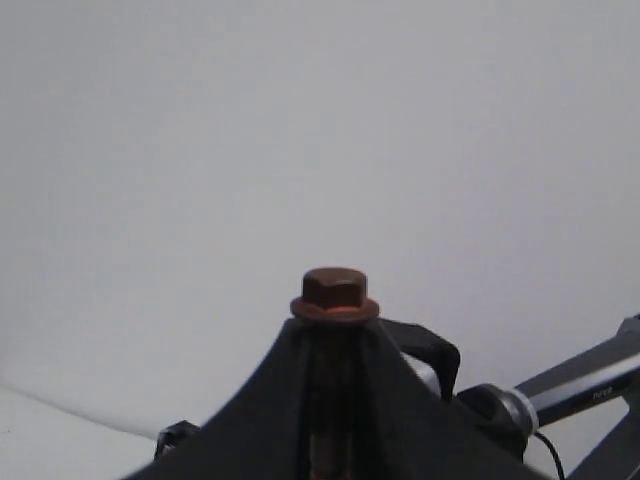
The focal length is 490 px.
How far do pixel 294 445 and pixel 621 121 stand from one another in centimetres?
60.7

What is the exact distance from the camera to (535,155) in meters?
0.57

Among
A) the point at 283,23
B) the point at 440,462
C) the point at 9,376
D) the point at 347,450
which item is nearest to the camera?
the point at 440,462

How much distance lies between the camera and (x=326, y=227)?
1.981ft

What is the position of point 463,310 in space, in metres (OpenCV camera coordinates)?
(0.174, 0.112, 0.603)

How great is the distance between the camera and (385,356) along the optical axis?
9.6 cm

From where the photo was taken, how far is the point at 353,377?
0.344 feet

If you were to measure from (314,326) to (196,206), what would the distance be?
0.53 m

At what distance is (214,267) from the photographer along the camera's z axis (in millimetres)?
625

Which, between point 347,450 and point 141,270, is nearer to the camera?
point 347,450

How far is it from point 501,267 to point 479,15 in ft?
0.94

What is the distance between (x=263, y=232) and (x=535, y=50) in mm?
374

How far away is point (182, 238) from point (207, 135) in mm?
133

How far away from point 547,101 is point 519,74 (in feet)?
0.14

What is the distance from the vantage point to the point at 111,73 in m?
0.60

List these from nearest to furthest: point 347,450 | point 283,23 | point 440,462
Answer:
point 440,462
point 347,450
point 283,23

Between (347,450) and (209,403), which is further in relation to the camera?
(209,403)

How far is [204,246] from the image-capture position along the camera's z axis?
0.62 m

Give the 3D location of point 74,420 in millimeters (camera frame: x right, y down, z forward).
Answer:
(-338, 277, 685)

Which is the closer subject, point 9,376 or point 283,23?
point 283,23

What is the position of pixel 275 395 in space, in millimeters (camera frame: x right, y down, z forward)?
(-7, 29, 82)

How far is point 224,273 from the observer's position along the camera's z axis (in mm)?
625

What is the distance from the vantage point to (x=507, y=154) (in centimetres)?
57.0
